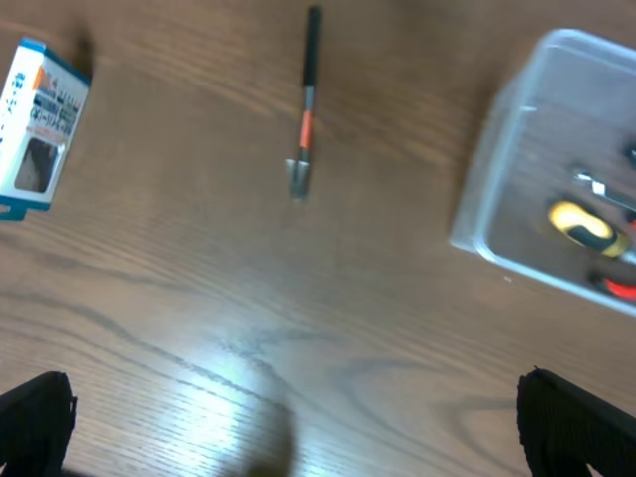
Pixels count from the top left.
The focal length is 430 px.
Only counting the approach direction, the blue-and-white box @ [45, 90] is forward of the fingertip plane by 298 millimetres.
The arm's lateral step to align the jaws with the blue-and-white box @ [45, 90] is 215 millimetres left.
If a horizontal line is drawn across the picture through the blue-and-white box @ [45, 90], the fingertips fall below it.
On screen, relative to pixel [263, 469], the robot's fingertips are higher.
